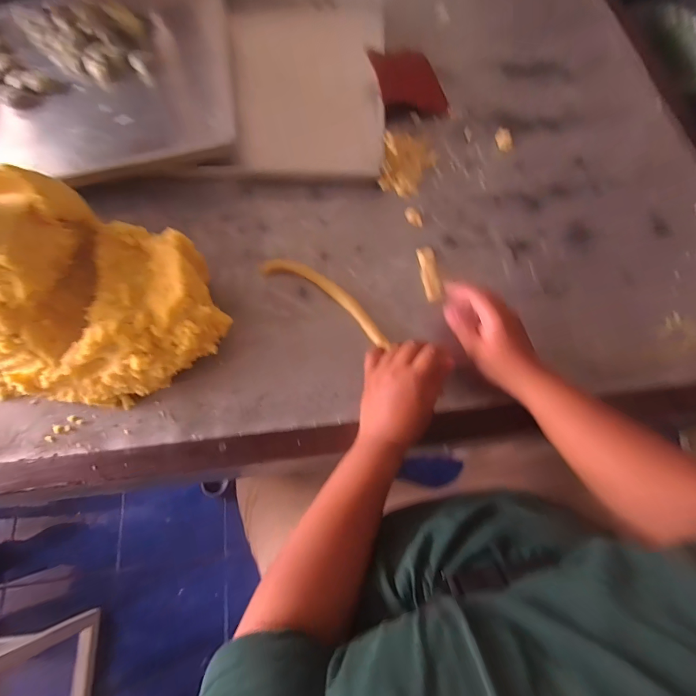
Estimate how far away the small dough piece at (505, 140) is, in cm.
65.8
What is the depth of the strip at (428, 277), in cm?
55.8
